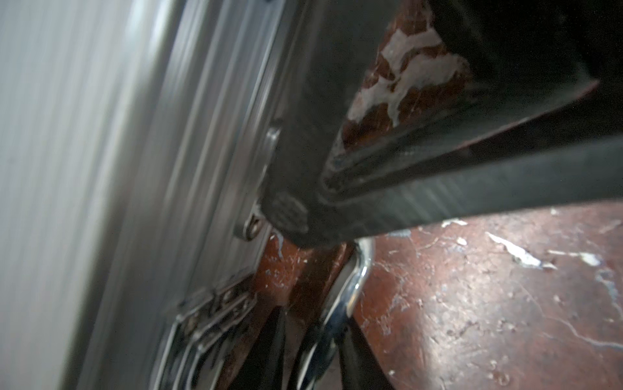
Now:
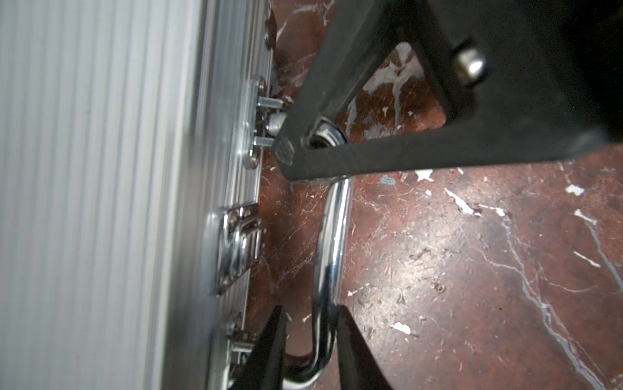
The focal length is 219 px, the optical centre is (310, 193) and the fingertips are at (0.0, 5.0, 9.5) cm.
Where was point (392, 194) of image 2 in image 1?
[408, 248]
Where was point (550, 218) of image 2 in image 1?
out of view
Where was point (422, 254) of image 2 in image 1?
[465, 329]
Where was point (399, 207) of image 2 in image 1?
[422, 266]
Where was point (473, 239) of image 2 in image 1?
[548, 304]
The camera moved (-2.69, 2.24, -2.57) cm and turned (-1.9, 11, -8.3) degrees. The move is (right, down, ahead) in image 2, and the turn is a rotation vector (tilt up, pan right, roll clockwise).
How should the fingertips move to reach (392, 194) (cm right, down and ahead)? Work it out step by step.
Match in image 1: (408, 248)
Lens distortion: small
With the camera's turn undone = (408, 248) rotated by (1.9, -11, 8.3) degrees = (353, 247)
Parallax in y = 247 - 194 = 53 px
Pixels from centre = 247 - 193 = 54 px
Depth = (focal length * move down - pixels from centre * move ahead) / parallax = (219 * 2.24 - 54 * (-2.57)) / 53 = (490.56 - (-138.78)) / 53 = 629.34 / 53 = 11.9 cm
Right of the camera = (x - centre x) * depth / focal length = (392 - 310) * 11.9 / 219 = 4.5 cm
Down from the camera = (y - centre y) * depth / focal length = (194 - 193) * 11.9 / 219 = 0.1 cm
From the fingertips = (right, down, depth) - fingertips = (4.5, 0.1, 11.9) - (0.0, 5.0, 9.5) = (4.5, -4.9, 2.4) cm
If I closed now, would that point be between the fingertips? no
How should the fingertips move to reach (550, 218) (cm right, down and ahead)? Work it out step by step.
Match in image 1: out of view, so can't triangulate
Estimated depth ≈ 12.0 cm
Right of the camera ≈ 13.3 cm
Down from the camera ≈ 1.3 cm
From the fingertips = (right, down, depth) - fingertips = (13.3, 1.3, 12.0) - (0.0, 5.0, 9.5) = (13.3, -3.7, 2.5) cm
If I closed now, would that point be between the fingertips? no
